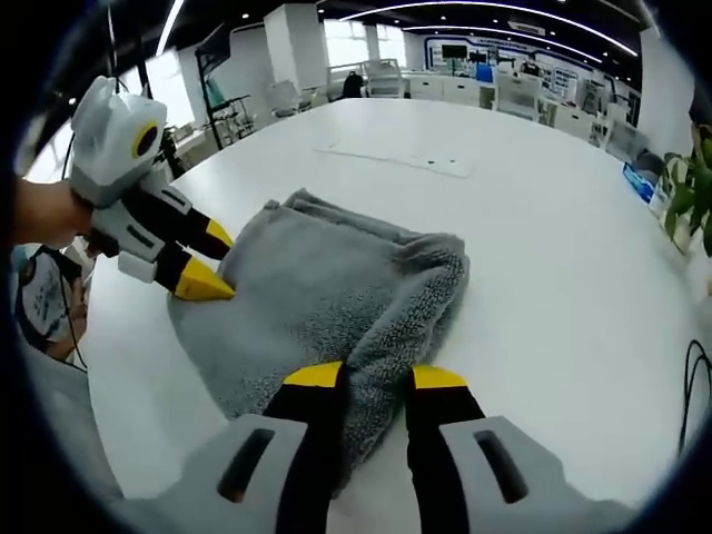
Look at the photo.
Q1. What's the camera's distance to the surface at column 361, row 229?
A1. 181 millimetres

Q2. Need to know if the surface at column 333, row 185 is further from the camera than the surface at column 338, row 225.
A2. Yes

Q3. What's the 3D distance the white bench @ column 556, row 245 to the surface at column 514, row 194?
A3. 93 millimetres

